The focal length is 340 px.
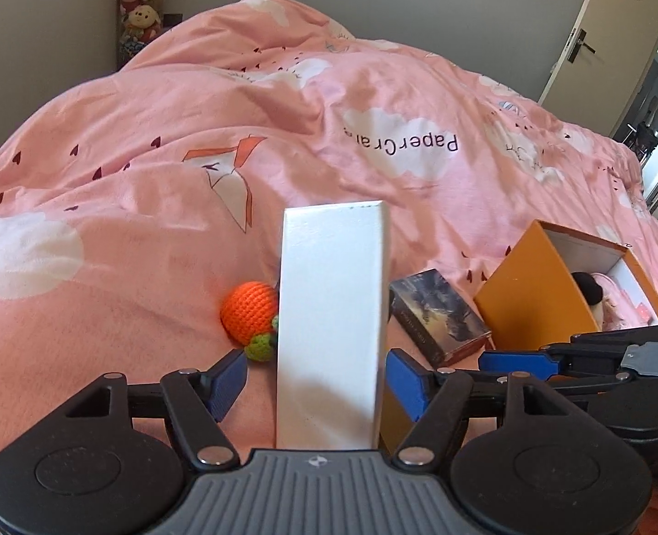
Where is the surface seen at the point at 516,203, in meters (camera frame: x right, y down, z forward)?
(0.257, -0.088, 0.414)

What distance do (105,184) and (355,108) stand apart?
0.347 m

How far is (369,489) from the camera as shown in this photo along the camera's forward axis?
0.052m

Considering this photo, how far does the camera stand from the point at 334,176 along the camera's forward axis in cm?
37.1

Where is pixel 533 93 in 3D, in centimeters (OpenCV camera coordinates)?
(133.0, -112.7, 171.6)

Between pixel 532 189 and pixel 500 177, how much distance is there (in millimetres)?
106

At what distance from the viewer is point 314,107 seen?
0.441 metres

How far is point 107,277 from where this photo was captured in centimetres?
14.6

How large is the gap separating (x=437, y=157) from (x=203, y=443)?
18.00 inches

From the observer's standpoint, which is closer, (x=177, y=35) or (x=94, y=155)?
(x=94, y=155)

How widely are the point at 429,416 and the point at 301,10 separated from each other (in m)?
1.005

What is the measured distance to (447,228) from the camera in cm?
41.3

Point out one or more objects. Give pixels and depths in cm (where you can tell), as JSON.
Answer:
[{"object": "door", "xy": [599, 41]}, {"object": "tall white box", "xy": [331, 326], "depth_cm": 16.8}, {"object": "picture-printed card box", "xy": [437, 316], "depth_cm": 27.5}, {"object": "orange crocheted ball", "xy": [249, 312], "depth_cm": 20.0}, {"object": "open orange storage box", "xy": [526, 289], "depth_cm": 26.3}]

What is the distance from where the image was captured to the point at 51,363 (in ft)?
0.323

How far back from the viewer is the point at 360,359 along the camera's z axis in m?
0.155

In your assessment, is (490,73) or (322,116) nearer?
(322,116)

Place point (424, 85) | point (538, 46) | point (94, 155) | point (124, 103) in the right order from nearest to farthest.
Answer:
point (94, 155) → point (124, 103) → point (424, 85) → point (538, 46)

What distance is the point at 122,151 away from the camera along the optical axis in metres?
0.284
